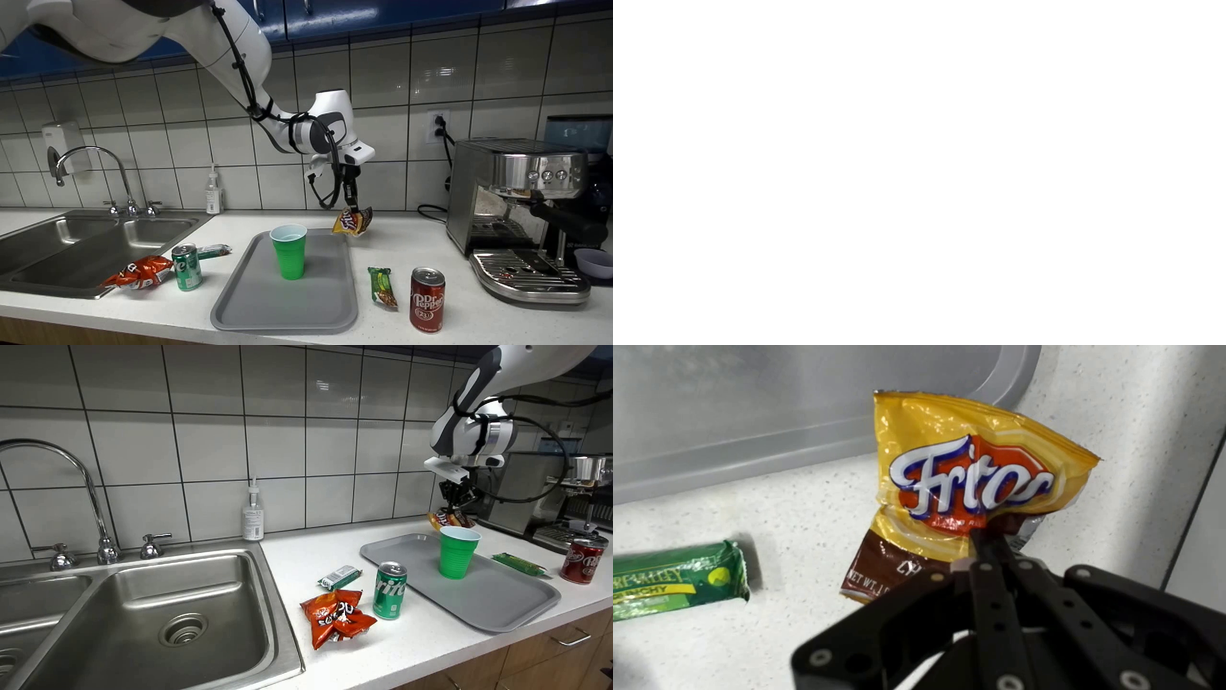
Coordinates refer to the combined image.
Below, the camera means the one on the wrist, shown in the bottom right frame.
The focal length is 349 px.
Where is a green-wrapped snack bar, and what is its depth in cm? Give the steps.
Location: (675, 579)
Edges: (673, 549), (682, 608)
Span in pixels = sqrt((682 - 673)^2 + (608 - 549)^2) = 60 px
Actual span ≈ 4.2 cm
Distance = focal length * actual span / span in pixels = 349 * 4.2 / 60 = 24.4 cm
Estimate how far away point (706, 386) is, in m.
0.203
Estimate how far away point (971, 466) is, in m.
0.147
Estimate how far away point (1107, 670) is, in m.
0.072
